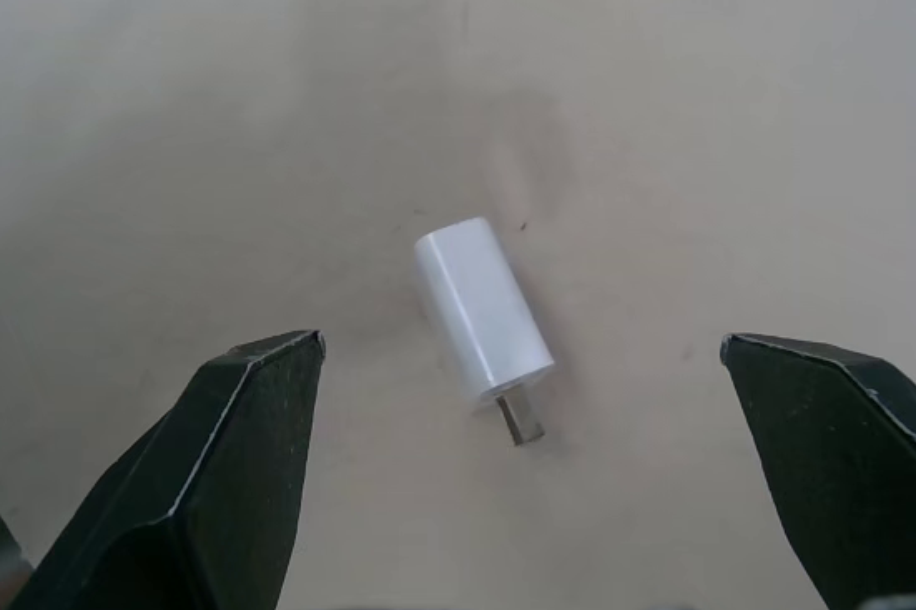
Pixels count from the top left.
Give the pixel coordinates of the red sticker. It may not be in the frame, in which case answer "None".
None
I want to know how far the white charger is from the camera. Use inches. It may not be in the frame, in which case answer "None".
Roughly 6.6 inches.
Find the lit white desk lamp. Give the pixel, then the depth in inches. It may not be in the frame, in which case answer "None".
None
